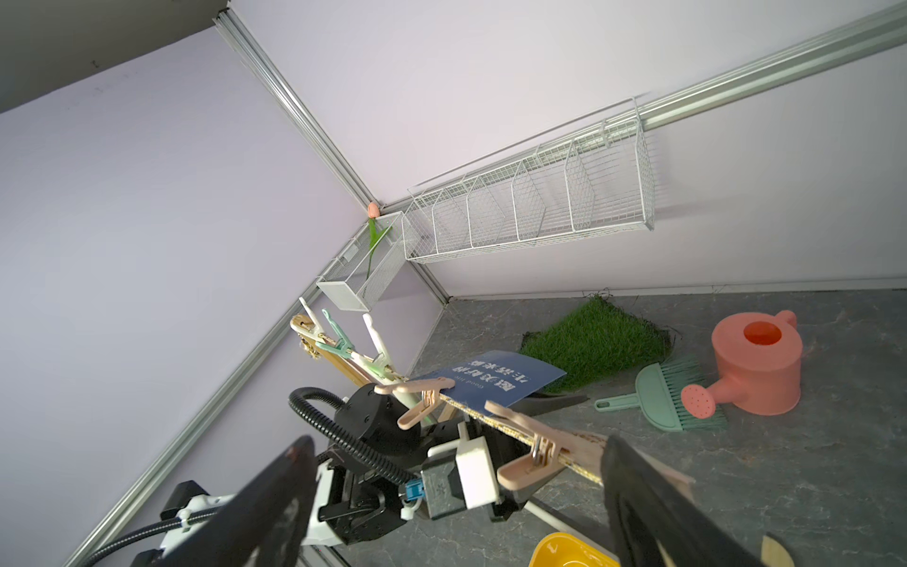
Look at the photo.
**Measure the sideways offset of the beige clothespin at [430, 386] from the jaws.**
2.4 cm to the left, more or less.

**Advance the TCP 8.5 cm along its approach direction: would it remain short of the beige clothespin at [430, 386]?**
Yes.

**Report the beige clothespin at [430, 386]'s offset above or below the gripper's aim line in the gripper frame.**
The gripper should go 11.1 cm down.

